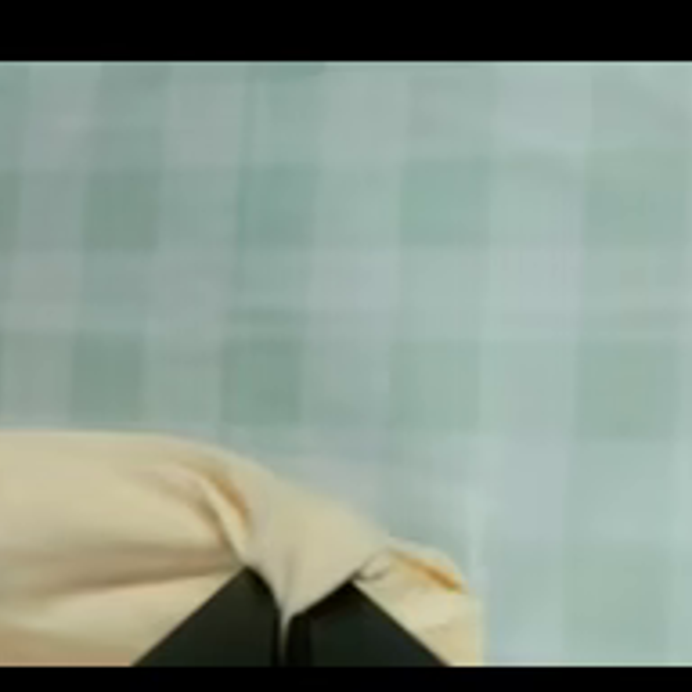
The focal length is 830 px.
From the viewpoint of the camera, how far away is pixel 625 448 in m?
0.349

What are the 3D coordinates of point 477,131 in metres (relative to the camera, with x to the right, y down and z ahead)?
(0.058, -0.096, 0.385)

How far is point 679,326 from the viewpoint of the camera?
354 millimetres

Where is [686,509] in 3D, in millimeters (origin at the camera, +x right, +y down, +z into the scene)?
(136, 66, 341)

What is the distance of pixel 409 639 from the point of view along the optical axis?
14.0cm

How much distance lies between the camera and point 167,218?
0.403m

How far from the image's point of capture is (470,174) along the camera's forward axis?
1.250 ft

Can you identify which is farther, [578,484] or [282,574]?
[578,484]

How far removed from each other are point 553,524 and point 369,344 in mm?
110

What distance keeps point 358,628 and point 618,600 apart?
232 millimetres

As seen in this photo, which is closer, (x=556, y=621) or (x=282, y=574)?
(x=282, y=574)

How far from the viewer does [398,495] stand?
0.361m

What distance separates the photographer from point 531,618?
0.344 m

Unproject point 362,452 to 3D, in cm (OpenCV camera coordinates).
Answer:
(0.7, 4.7, 36.7)

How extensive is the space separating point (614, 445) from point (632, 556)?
0.046m

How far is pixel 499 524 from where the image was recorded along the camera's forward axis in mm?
352

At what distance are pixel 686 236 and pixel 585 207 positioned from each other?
42 mm

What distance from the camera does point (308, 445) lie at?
1.219 feet

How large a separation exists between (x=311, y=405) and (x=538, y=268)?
116 millimetres

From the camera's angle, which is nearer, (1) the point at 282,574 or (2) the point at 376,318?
(1) the point at 282,574
